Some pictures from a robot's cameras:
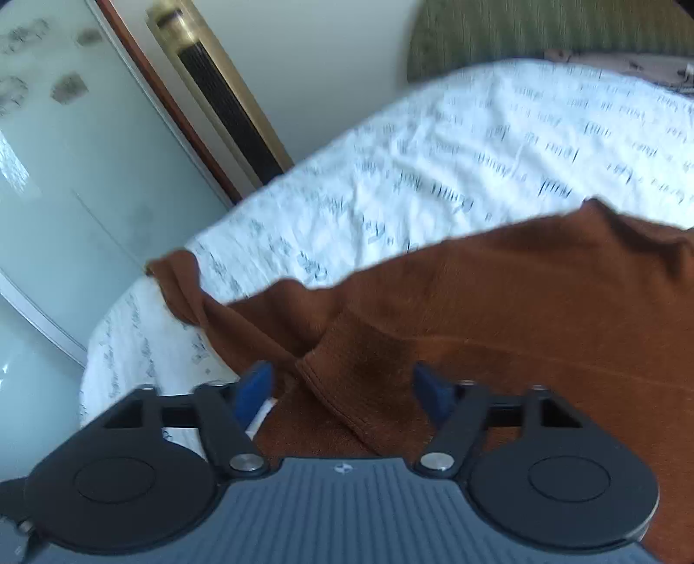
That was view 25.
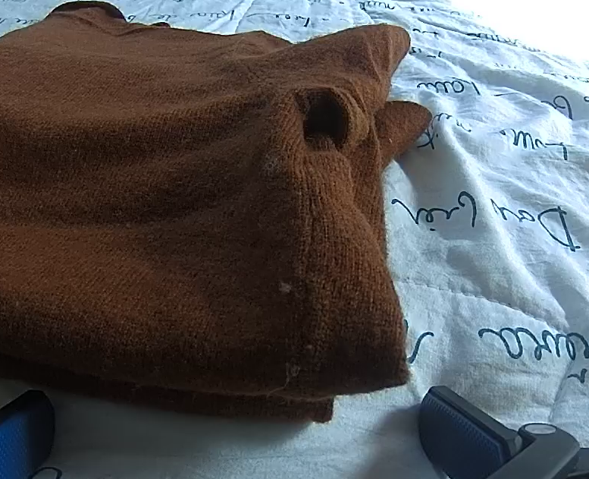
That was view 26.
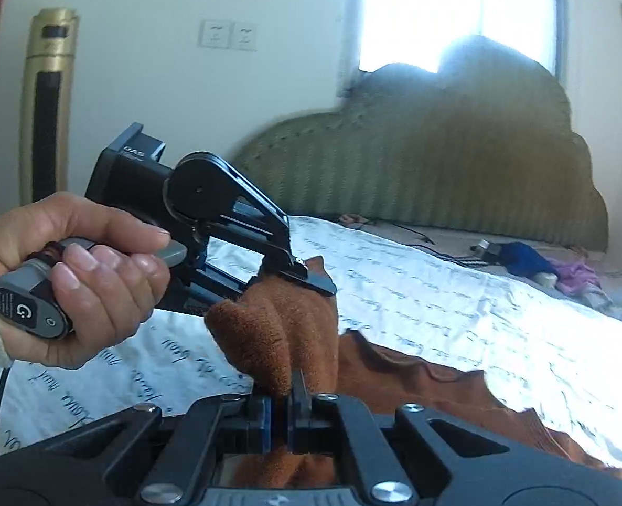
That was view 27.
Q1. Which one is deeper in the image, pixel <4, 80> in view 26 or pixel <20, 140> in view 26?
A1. Pixel <4, 80> in view 26.

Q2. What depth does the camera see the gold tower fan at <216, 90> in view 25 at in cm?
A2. 65.3 cm.

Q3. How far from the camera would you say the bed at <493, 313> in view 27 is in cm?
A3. 57.6 cm.

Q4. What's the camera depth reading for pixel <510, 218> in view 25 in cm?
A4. 23.7 cm.

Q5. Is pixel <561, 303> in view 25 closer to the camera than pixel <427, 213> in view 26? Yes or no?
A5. Yes.

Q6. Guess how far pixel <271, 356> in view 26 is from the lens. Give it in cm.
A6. 10.8 cm.

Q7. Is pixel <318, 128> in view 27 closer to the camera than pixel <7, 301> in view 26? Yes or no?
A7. No.

